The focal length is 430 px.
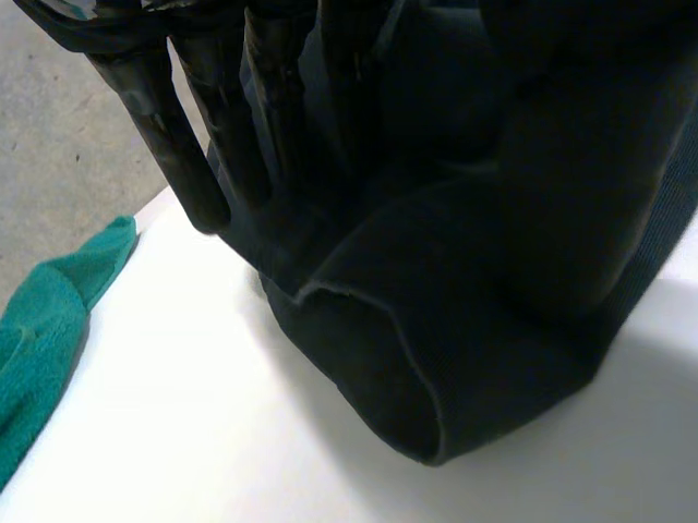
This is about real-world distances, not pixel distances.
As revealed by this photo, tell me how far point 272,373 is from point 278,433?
27 mm

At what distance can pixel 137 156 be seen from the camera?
0.595m

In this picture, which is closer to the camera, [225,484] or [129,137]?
[225,484]

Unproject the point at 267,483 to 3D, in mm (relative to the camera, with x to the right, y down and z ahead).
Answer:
(-24, 63, 122)

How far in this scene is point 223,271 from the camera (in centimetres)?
24.7

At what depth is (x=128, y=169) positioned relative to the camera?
1.946ft

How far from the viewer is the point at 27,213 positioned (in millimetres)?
550

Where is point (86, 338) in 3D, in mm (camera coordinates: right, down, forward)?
(-178, 49, 287)

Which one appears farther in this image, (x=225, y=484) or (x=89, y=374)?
(x=89, y=374)

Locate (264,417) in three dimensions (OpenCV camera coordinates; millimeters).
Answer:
(-29, 51, 144)

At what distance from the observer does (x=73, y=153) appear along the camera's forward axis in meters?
0.558

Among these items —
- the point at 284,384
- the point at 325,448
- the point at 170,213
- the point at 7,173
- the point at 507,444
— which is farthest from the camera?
the point at 7,173

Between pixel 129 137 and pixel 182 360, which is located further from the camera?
pixel 129 137

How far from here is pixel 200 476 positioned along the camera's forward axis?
0.454 feet

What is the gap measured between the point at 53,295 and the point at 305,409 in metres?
0.315

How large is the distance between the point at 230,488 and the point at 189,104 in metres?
0.597

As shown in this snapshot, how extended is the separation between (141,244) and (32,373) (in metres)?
0.174

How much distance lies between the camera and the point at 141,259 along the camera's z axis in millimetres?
363

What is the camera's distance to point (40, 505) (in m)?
0.170

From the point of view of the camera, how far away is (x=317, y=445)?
12.6 centimetres

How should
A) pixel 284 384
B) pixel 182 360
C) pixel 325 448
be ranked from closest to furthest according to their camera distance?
1. pixel 325 448
2. pixel 284 384
3. pixel 182 360

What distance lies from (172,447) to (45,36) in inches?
23.04
